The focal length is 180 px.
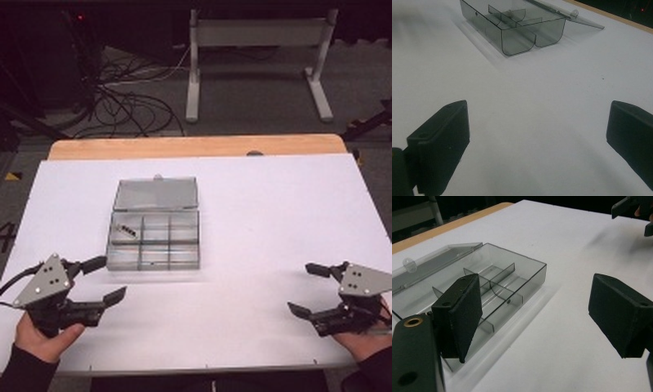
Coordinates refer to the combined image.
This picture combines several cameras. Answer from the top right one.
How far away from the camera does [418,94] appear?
204 millimetres

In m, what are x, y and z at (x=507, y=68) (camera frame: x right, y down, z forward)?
(-0.022, -0.042, 0.255)

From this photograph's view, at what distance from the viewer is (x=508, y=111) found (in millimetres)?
195

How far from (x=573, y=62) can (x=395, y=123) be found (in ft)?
0.805

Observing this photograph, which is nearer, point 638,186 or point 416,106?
point 638,186

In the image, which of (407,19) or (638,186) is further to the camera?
(407,19)

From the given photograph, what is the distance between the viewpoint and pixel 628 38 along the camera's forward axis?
35.6 centimetres

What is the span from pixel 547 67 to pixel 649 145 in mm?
201

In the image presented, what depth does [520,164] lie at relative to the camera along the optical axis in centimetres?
15.1

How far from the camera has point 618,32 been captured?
37.4 cm

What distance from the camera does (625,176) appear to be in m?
0.149

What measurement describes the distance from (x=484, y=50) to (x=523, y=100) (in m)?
0.130

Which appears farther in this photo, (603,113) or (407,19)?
(407,19)

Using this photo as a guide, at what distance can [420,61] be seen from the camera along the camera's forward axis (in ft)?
0.831

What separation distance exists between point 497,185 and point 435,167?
8.6cm

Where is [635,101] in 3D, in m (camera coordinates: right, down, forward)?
(0.139, 0.004, 0.220)

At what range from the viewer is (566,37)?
348 millimetres
